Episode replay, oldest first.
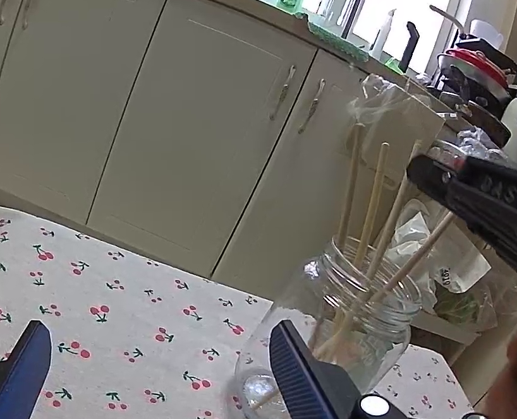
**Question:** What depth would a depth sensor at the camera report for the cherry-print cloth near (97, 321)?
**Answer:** 230 millimeters

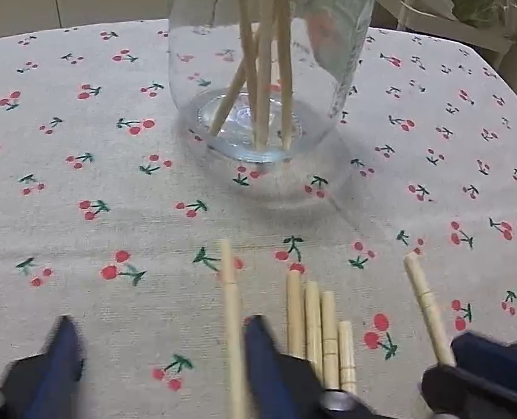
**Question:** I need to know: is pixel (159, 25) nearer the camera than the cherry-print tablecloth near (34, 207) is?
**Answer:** No

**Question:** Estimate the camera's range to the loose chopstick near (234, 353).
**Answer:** 125 millimeters

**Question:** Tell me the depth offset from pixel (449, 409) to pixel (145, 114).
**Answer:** 77 millimeters

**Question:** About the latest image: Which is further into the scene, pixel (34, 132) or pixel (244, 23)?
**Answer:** Pixel (34, 132)

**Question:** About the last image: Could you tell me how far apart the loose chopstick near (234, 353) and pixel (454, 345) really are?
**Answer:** 86 millimeters

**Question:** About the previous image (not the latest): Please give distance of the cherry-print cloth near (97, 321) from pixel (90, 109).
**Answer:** 793 millimeters

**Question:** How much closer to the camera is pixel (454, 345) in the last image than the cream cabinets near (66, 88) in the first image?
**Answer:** 727 millimeters

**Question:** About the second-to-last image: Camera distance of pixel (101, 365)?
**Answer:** 199 millimeters

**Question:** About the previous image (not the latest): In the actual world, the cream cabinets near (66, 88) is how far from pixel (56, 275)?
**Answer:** 782 millimeters

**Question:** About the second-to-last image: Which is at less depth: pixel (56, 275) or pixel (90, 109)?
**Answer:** Pixel (56, 275)

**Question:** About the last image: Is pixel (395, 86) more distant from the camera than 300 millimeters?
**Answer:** No

